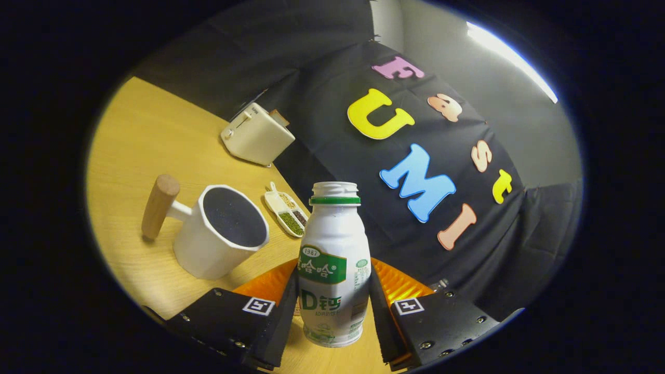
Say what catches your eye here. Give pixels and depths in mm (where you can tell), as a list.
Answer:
- small white dish (284,209): 441 mm
- cream toaster (257,135): 413 mm
- wooden tabletop (140,135)
- cup (221,231)
- bottle (335,270): 97 mm

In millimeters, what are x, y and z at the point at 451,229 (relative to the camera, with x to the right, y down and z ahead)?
(606, 217, 723)

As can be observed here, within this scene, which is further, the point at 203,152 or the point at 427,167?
the point at 427,167

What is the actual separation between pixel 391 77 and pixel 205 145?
981 millimetres

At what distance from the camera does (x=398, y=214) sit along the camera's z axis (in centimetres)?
74.5

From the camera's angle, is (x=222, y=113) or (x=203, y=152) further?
(x=222, y=113)

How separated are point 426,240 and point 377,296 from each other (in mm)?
800

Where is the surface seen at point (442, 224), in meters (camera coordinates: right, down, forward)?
(0.538, 0.176, 0.728)

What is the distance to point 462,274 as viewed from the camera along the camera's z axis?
672 mm

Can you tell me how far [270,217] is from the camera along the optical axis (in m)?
0.372

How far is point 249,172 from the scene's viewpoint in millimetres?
455

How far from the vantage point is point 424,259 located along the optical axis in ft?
2.424

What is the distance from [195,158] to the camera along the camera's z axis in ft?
0.849

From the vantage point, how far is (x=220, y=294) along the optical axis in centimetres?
6.2

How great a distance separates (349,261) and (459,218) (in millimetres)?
896

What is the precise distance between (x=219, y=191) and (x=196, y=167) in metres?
0.212

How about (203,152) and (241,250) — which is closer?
(241,250)

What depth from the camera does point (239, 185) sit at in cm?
35.8
